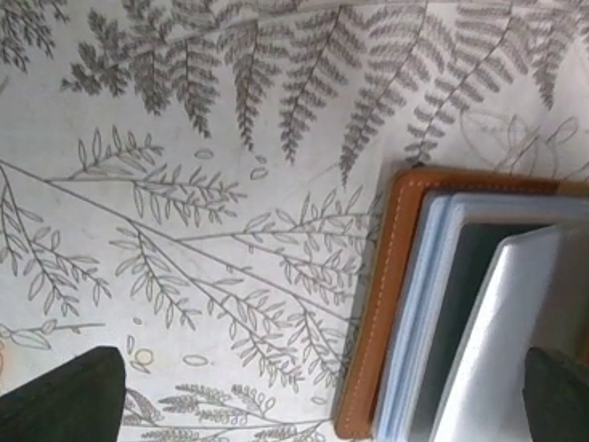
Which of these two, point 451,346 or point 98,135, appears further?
point 451,346

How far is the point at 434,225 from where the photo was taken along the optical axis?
209 millimetres

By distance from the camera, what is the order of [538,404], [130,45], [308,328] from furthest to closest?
[308,328] > [130,45] > [538,404]

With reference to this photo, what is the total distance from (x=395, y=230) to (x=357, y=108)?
3.9cm

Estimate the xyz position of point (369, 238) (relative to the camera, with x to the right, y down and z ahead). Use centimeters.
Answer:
(2.4, 0.6, 22.0)

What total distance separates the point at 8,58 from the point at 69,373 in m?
0.098

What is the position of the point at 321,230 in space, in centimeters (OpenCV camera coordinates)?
(0.9, 0.3, 21.7)

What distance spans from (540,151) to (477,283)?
0.046 metres

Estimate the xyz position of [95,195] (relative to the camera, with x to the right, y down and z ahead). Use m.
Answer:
(-0.057, -0.007, 0.202)

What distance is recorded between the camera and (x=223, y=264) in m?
0.217

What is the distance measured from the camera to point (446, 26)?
196 millimetres

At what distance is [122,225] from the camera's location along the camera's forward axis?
0.207m

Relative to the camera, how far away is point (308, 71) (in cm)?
19.6

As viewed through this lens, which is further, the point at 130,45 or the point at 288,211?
the point at 288,211

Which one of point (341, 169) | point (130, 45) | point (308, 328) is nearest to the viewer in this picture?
point (130, 45)

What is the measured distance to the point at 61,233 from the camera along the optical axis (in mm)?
206

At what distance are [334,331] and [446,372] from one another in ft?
0.134

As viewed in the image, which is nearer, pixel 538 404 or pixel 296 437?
pixel 538 404

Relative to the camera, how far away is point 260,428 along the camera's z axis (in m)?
0.246

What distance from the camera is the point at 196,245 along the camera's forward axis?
0.700 feet

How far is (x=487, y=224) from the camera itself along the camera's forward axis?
210mm

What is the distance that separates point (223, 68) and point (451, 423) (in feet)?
0.460

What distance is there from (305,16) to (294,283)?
82 mm
